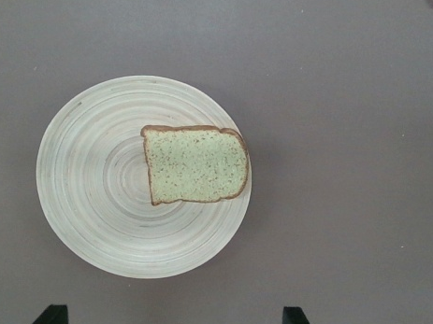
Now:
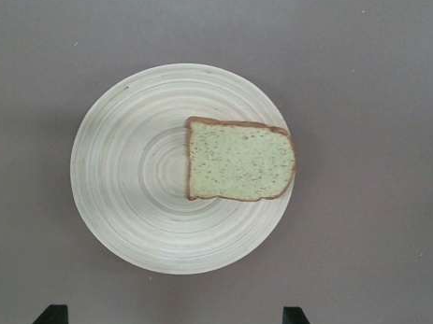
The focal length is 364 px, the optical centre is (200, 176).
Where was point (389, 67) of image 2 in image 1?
[337, 61]
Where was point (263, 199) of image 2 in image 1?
[223, 199]
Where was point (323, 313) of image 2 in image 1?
[308, 312]
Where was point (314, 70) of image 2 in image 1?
[262, 71]
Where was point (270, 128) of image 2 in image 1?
[220, 129]
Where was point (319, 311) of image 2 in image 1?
[303, 310]
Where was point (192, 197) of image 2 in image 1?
[155, 202]
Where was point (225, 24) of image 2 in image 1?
[169, 36]
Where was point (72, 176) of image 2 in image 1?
[39, 189]
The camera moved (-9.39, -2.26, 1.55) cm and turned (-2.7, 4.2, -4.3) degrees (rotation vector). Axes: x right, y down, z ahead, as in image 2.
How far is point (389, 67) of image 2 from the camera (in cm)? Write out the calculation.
In image 1: (337, 61)
Lens distortion: small
Without the rotation = (337, 61) rotated by (2.7, -4.2, 4.3) degrees = (318, 55)
Parallax in x = 318 - 389 = -71 px
Pixels from centre = 318 - 200 = 118 px
Depth = (focal length * move right - pixels from centre * move ahead) / parallax = (364 * (-9.39) - 118 * 1.55) / (-71) = (-3417.96 - 182.9) / (-71) = -3600.86 / (-71) = 50.7 cm
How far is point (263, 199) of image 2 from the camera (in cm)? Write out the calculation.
In image 1: (223, 199)
Lens distortion: small
Without the rotation = (223, 199) rotated by (2.7, -4.2, 4.3) degrees = (195, 182)
Parallax in x = 195 - 263 = -68 px
Pixels from centre = 195 - 200 = -5 px
Depth = (focal length * move right - pixels from centre * move ahead) / parallax = (364 * (-9.39) - (-5) * 1.55) / (-68) = (-3417.96 - (-7.75)) / (-68) = -3410.21 / (-68) = 50.2 cm
